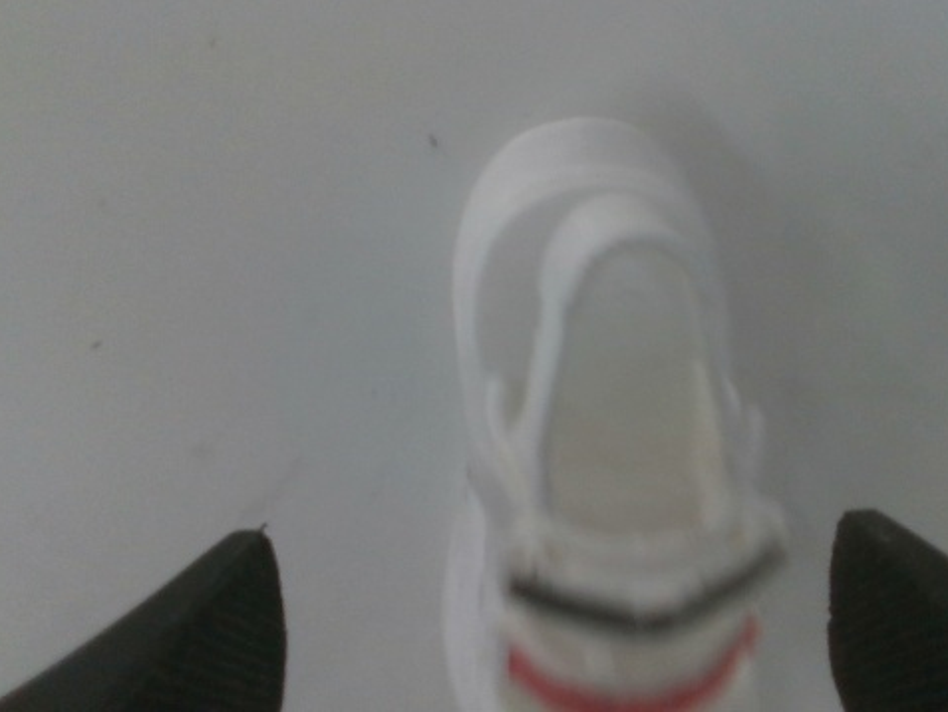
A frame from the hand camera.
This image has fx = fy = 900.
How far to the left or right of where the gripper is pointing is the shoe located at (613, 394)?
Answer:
1.1 centimetres to the right
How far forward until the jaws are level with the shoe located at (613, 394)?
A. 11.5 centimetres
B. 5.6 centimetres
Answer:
B
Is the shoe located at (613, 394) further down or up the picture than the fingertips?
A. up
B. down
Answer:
A
